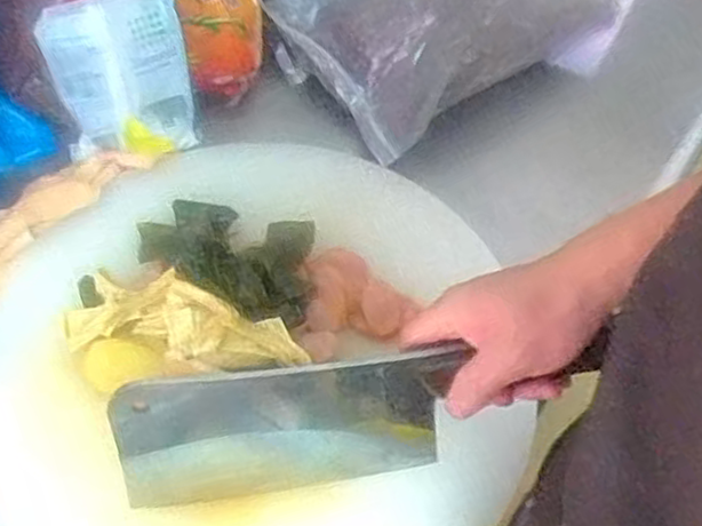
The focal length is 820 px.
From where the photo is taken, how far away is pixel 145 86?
0.715 meters

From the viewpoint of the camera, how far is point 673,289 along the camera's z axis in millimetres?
306

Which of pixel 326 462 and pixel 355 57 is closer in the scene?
pixel 326 462

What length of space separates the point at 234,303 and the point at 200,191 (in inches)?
5.53

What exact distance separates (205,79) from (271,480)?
1.344 ft

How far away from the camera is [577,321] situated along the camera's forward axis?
0.464 meters

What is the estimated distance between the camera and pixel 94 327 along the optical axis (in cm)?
60.3

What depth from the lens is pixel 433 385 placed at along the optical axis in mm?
514

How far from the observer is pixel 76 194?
682 millimetres

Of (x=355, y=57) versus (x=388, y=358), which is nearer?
(x=388, y=358)

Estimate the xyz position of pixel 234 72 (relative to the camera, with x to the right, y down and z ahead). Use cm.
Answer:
(-11.5, -18.9, 80.3)

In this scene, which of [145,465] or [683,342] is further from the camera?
[145,465]

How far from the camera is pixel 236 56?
31.44 inches

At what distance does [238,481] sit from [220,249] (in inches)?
7.10

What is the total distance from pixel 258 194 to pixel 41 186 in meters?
0.188

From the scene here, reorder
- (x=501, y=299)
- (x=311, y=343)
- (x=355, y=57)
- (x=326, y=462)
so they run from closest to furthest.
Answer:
(x=501, y=299) < (x=326, y=462) < (x=311, y=343) < (x=355, y=57)

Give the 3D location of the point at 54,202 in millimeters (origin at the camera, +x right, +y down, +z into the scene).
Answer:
(-249, -50, 674)

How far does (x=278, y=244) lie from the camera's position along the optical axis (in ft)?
2.133

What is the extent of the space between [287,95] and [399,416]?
0.415 m

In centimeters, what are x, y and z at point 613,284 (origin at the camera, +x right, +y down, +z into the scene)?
(14.6, 1.2, 46.3)

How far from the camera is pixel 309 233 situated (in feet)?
2.182

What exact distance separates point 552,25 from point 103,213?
18.18 inches

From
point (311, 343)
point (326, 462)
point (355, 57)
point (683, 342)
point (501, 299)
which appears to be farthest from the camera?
point (355, 57)
